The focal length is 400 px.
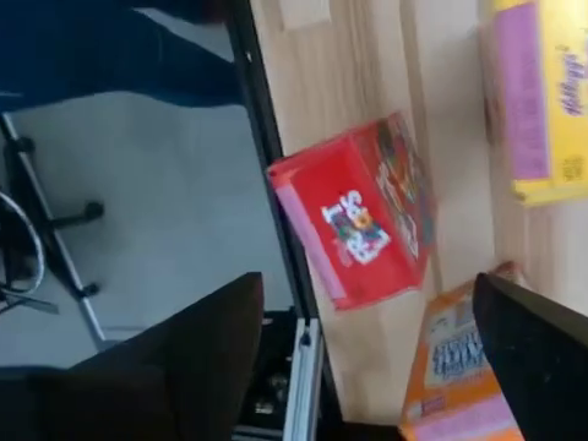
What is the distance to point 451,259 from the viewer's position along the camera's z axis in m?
0.268

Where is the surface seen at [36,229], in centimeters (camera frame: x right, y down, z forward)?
(-93.9, 3.4, 154.4)

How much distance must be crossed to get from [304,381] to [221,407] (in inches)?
9.76

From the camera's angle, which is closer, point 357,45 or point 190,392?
point 190,392

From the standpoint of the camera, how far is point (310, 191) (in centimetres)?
15.1

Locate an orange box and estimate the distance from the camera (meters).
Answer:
(458, 366), 0.194 meters

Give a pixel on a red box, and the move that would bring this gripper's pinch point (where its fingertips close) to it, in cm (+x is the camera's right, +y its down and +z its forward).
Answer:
[354, 214], offset (0.2, -2.1, 4.2)

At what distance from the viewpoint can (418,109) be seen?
0.245 metres

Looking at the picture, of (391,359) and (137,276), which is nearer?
(391,359)

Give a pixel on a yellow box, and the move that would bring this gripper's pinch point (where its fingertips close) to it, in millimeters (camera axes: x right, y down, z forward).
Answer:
(575, 99), offset (65, -56, 7)

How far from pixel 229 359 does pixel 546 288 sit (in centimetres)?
24.5

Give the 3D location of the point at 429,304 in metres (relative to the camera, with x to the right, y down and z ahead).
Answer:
(0.099, 0.061, 0.282)

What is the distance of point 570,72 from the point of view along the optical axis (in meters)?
0.112

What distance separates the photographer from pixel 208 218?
1296mm

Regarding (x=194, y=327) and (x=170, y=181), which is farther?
(x=170, y=181)

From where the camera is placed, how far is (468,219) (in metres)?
0.255

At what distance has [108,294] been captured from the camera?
5.253 feet

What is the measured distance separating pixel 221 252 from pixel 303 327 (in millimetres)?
1026

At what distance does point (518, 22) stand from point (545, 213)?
0.527ft

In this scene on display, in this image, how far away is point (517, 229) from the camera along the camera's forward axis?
24.4 cm
